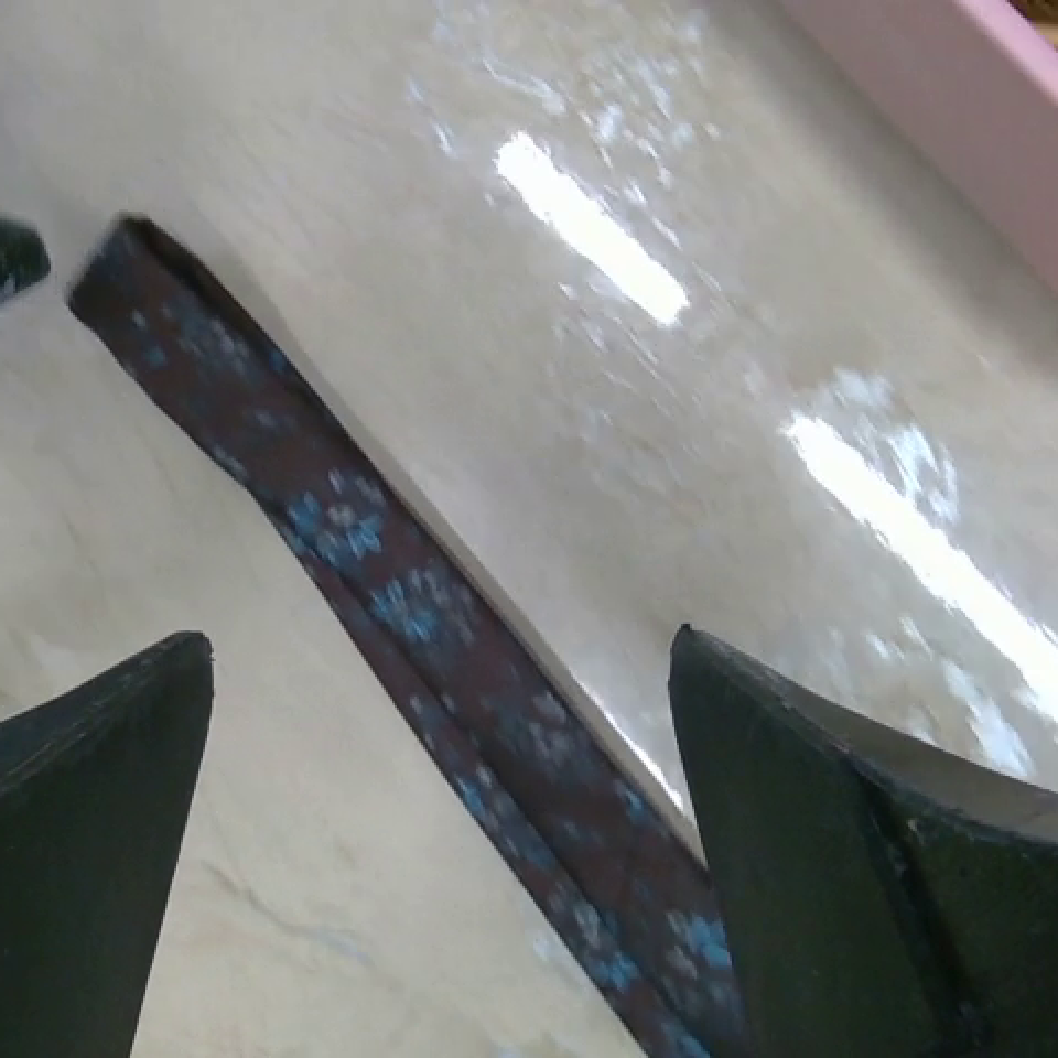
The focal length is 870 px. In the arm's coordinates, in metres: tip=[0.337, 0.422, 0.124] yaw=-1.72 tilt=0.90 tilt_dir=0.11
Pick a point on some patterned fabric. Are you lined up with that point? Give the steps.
Patterned fabric: at (591, 849)
Where the gripper would land if lowered vertically: (555, 598)
Offset right in the image: about 0.012 m
Offset up in the image: about -0.070 m
Image right, in the arm's axes = (cos(yaw), sin(yaw)) = (cos(-1.72), sin(-1.72)) = (-0.149, -0.989)
Image up, in the arm's axes = (-sin(yaw), cos(yaw)) = (0.989, -0.149)
Move = offset right * image right + offset up * image up = 0.012 * (-0.149, -0.989) + (-0.070) * (0.989, -0.149) = (-0.071, -0.001) m
New position = tip + move = (0.337, 0.422) + (-0.071, -0.001) = (0.266, 0.421) m
Length of the move = sqrt((-0.071)^2 + (-0.001)^2) = 0.071 m
Lined up (within 0.02 m)? 0.071 >= 0.02, so no
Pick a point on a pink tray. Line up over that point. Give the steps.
Pink tray: at (973, 87)
Where the gripper would land if lowered vertically: (555, 598)
Offset right in the image: about 0.091 m
Offset up in the image: about 0.102 m
Image right, in the arm's axes = (cos(yaw), sin(yaw)) = (cos(-1.72), sin(-1.72)) = (-0.149, -0.989)
Image up, in the arm's axes = (-sin(yaw), cos(yaw)) = (0.989, -0.149)
Move = offset right * image right + offset up * image up = 0.091 * (-0.149, -0.989) + 0.102 * (0.989, -0.149) = (0.087, -0.105) m
New position = tip + move = (0.337, 0.422) + (0.087, -0.105) = (0.424, 0.317) m
Length of the move = sqrt(0.087^2 + (-0.105)^2) = 0.136 m
Lined up before the move (within 0.02 m)? 0.136 >= 0.02, so no
